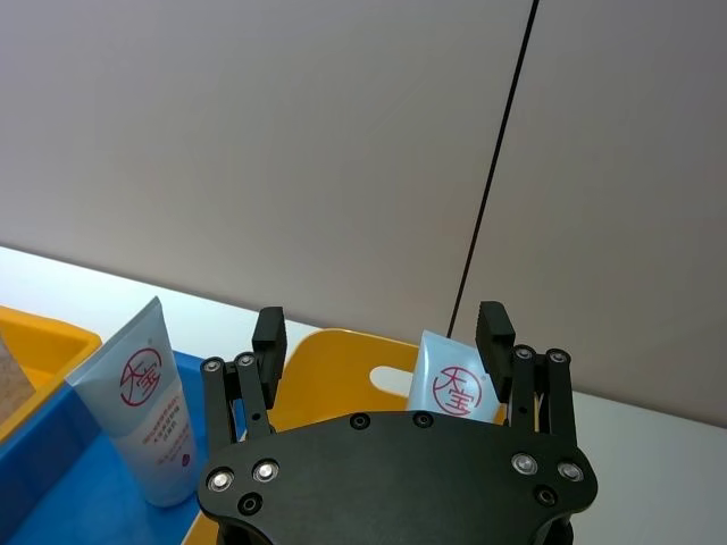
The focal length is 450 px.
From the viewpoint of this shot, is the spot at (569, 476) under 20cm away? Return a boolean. True
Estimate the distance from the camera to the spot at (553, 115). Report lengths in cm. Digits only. 31.7
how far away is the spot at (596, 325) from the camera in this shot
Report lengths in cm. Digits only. 42.3
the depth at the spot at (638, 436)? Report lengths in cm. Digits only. 44.4
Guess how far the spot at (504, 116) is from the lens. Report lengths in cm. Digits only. 32.6
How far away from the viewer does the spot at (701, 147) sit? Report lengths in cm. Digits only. 30.5
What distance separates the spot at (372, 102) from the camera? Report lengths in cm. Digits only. 34.8
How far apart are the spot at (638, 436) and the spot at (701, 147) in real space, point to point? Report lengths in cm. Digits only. 29.1
